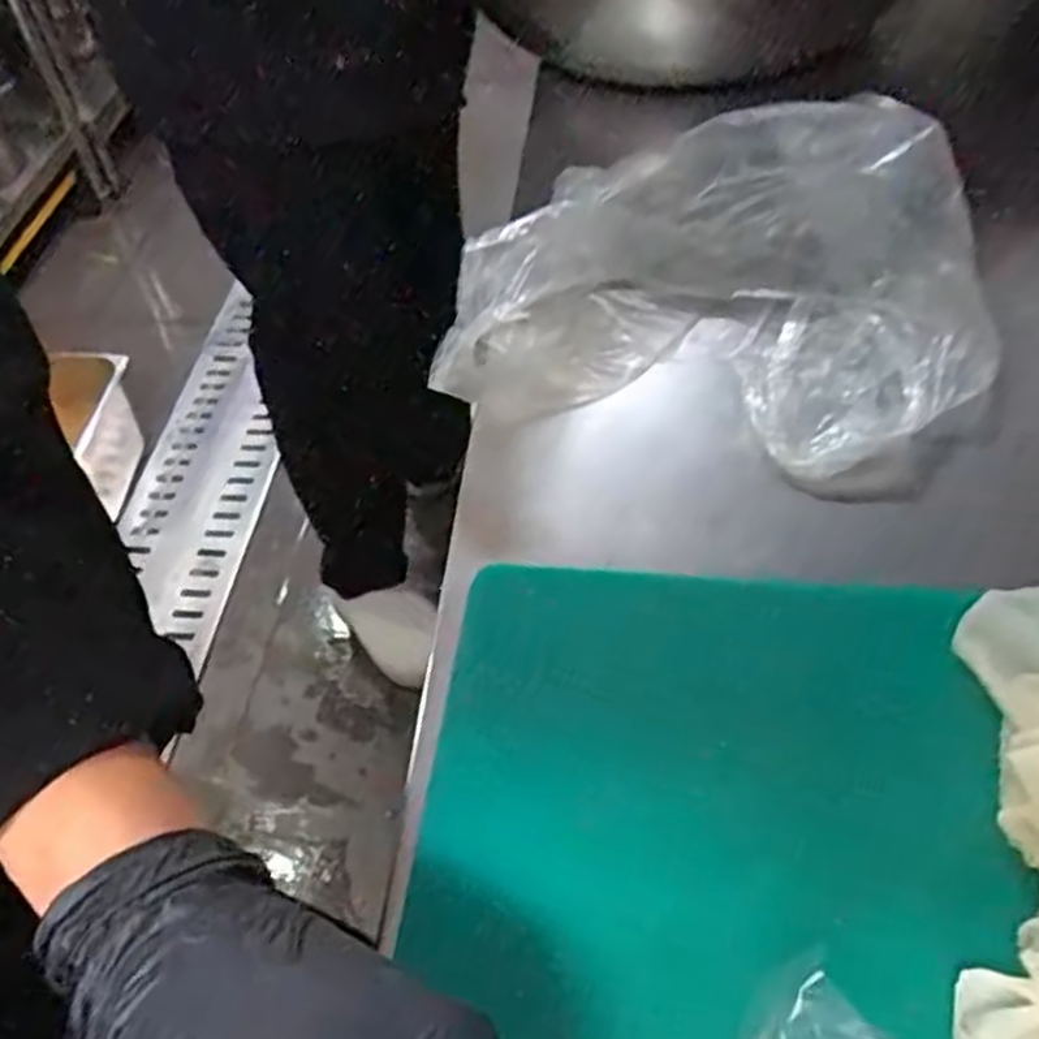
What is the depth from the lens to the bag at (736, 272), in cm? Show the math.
Opposite edges: (436, 350), (1000, 350)
Actual size across the line of sight ≈ 30.8 cm
Size in pixels = 1000 − 436 = 564 px
Focal length ≈ 930 px
Distance = focal length × actual size / size in pixels = 930 × 30.8 / 564 = 50.8 cm
